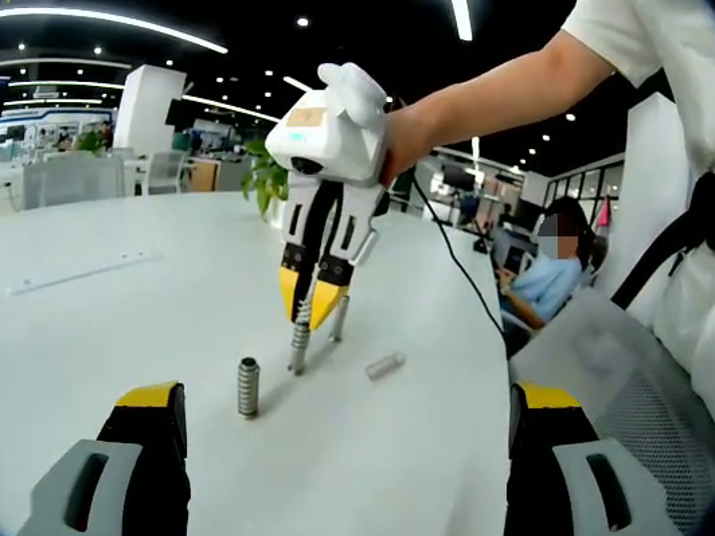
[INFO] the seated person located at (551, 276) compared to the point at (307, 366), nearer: the point at (307, 366)
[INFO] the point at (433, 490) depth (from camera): 162 millimetres
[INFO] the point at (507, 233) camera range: 2760 millimetres
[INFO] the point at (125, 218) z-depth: 550 millimetres
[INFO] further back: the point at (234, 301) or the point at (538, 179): the point at (538, 179)
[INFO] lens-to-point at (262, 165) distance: 725 millimetres
